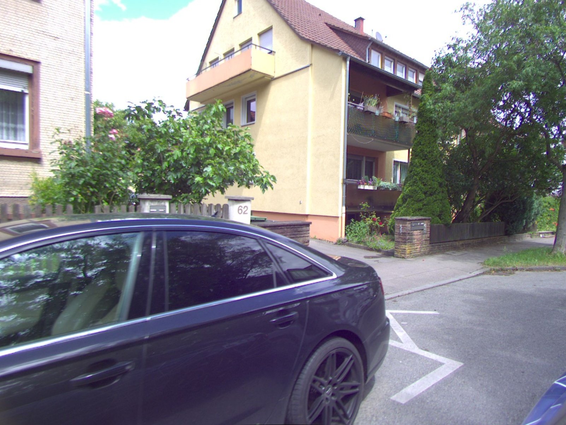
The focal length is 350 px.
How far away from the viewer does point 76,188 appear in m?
5.34

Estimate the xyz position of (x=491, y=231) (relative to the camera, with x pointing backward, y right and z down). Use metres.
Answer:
(-14.66, 8.69, 0.76)

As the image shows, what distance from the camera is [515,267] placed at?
926 centimetres

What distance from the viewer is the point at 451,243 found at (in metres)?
12.0

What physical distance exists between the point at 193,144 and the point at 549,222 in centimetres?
2241

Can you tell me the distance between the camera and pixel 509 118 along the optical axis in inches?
483

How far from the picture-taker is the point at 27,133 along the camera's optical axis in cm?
684

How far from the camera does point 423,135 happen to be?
12.3 meters

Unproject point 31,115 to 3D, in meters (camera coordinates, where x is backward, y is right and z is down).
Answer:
(-6.82, -4.89, -1.81)

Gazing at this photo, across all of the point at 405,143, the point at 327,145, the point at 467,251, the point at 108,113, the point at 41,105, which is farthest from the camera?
the point at 405,143

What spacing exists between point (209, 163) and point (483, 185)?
43.1 ft

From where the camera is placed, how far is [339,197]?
12.7m

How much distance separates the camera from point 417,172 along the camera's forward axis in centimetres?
1232

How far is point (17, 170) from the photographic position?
672 centimetres

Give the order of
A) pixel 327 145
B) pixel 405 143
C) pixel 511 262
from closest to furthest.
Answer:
pixel 511 262
pixel 327 145
pixel 405 143

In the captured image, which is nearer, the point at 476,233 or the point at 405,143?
the point at 476,233

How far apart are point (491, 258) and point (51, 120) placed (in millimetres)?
11199

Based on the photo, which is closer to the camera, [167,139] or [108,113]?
[108,113]

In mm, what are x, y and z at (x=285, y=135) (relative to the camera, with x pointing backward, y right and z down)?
(-14767, 110, -3144)

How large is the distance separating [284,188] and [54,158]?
9915 millimetres

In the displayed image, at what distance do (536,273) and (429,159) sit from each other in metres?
4.89

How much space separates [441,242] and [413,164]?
280 centimetres

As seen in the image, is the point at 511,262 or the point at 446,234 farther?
the point at 446,234
